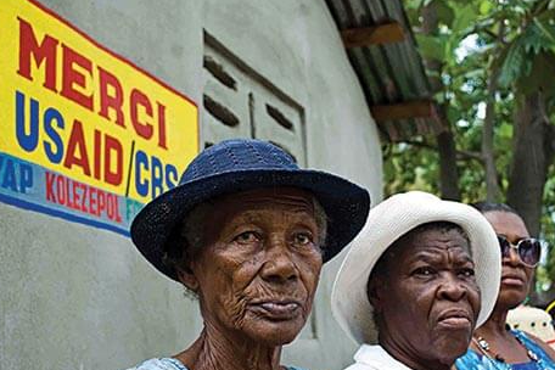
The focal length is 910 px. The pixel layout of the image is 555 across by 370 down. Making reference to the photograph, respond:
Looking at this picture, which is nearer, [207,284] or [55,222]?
[207,284]

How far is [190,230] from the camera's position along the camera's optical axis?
1879 millimetres

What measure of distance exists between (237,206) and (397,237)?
0.80 m

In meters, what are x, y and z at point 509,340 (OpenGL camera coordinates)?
(0.80, -0.54, -3.11)

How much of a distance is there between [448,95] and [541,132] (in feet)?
3.72

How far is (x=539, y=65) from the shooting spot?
727 cm

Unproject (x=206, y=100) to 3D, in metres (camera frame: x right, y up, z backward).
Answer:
(-0.32, 0.38, -4.14)

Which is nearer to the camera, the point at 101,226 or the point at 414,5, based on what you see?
the point at 101,226

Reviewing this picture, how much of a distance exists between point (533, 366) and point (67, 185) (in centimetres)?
162

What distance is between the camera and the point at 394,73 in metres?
7.00

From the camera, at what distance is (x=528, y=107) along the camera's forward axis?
364 inches

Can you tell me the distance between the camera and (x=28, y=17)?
2.70 m

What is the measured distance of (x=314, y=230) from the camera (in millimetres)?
1913

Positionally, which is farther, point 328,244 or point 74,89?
point 74,89

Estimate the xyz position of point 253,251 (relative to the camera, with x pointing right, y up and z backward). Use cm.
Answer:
(-5, -13, -181)

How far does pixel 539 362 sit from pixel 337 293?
868 mm

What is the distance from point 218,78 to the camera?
14.2ft

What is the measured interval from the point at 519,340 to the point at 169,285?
4.28 ft

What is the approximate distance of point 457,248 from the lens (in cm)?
252

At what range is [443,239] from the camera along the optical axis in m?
2.51

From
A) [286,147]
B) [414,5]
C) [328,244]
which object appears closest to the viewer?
[328,244]

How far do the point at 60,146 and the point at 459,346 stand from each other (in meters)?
1.31

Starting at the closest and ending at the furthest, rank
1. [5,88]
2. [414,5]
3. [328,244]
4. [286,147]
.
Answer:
1. [328,244]
2. [5,88]
3. [286,147]
4. [414,5]
